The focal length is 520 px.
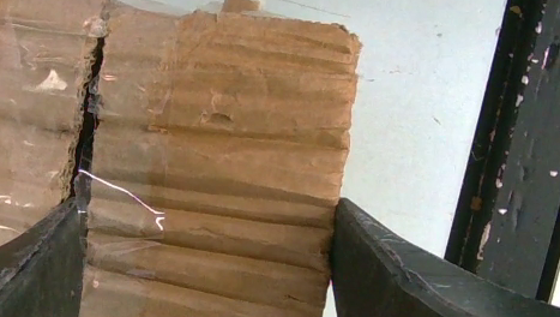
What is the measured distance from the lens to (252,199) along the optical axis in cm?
13.4

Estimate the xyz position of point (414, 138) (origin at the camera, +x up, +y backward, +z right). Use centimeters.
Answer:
(1.3, -34.6, 8.6)

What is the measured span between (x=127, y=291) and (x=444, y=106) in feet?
0.872

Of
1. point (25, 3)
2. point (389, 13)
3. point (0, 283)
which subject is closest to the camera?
point (0, 283)

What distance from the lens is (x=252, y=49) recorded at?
135mm

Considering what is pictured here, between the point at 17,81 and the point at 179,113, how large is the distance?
0.046m

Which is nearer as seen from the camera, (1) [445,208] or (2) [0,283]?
(2) [0,283]

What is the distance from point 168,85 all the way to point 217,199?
0.032 metres

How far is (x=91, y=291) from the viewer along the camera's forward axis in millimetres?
132

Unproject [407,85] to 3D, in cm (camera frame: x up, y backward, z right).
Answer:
(4.7, -34.4, 8.1)

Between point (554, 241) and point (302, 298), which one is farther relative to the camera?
point (554, 241)

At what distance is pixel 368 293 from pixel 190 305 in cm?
5.3

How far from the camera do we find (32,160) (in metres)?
0.135

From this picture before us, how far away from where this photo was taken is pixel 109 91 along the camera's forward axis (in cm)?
13.2

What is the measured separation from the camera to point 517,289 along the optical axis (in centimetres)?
34.9

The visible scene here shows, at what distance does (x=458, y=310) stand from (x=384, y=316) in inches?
0.92

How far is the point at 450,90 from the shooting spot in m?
0.345

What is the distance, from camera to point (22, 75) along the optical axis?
132 millimetres

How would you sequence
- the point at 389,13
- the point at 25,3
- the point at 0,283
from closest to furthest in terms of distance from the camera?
1. the point at 0,283
2. the point at 25,3
3. the point at 389,13

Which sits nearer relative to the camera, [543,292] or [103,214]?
[103,214]

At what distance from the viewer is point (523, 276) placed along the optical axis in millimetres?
348

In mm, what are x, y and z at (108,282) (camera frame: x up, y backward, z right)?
(-33, -133, -46)

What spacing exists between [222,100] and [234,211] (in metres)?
0.029
